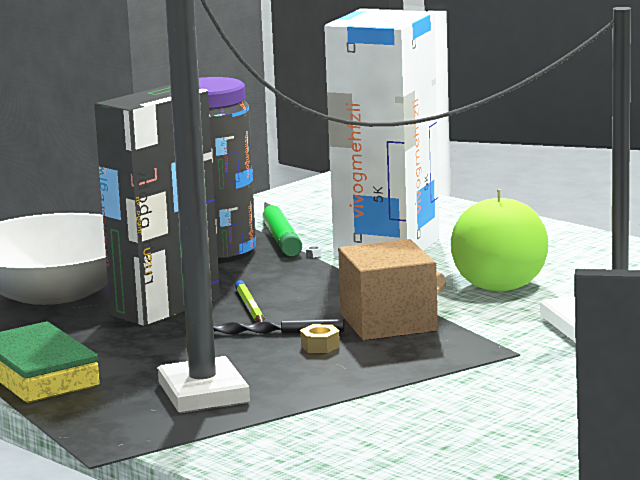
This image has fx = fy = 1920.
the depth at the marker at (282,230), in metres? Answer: 1.7 m
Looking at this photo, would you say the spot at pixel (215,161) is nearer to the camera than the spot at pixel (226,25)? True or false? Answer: true
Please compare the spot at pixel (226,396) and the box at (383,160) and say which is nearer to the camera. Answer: the spot at pixel (226,396)
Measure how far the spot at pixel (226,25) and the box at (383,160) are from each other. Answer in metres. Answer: 1.5 m
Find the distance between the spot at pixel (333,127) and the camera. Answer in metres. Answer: 1.6 m
